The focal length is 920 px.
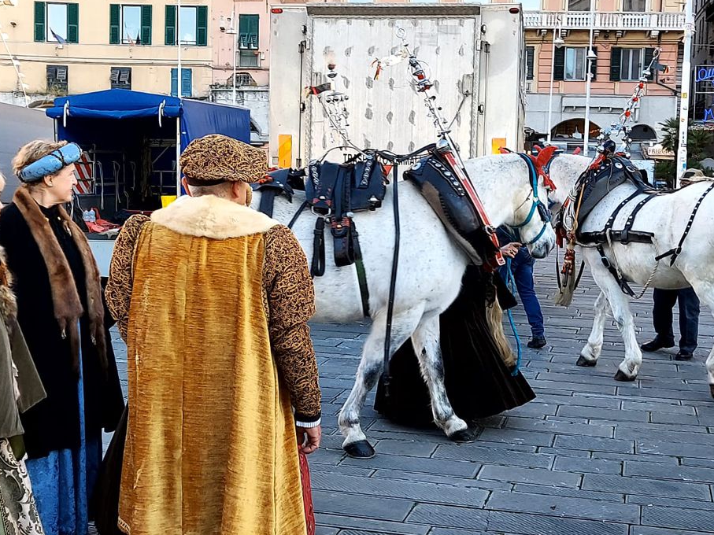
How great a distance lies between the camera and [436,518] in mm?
4238

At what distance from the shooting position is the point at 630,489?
4.68 metres

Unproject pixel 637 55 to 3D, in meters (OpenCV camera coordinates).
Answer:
(12.09, -9.15, 39.35)

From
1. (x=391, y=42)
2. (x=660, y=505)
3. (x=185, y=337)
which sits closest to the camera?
(x=185, y=337)

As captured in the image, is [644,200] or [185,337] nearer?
[185,337]

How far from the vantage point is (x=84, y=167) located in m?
14.0

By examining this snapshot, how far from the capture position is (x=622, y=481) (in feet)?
15.8

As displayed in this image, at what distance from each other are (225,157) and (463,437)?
3.19 metres

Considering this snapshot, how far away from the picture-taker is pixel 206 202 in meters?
2.71

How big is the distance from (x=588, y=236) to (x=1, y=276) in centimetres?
546

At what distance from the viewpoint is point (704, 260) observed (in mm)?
6520

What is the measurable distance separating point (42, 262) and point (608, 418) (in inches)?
156

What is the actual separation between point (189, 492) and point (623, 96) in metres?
39.4

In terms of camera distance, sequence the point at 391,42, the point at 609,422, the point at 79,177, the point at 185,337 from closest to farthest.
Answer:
the point at 185,337 → the point at 609,422 → the point at 391,42 → the point at 79,177

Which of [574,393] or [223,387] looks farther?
[574,393]

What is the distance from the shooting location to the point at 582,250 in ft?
25.0

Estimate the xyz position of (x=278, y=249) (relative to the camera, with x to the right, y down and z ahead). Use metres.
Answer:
(-0.23, -0.05, 2.70)

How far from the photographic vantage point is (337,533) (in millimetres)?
4045

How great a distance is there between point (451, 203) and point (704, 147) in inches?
1480

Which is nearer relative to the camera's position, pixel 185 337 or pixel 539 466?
pixel 185 337

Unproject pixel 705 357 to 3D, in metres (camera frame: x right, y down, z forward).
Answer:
(3.11, 0.80, 8.18)

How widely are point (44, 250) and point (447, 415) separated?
9.22 ft

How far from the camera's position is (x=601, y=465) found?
16.6ft
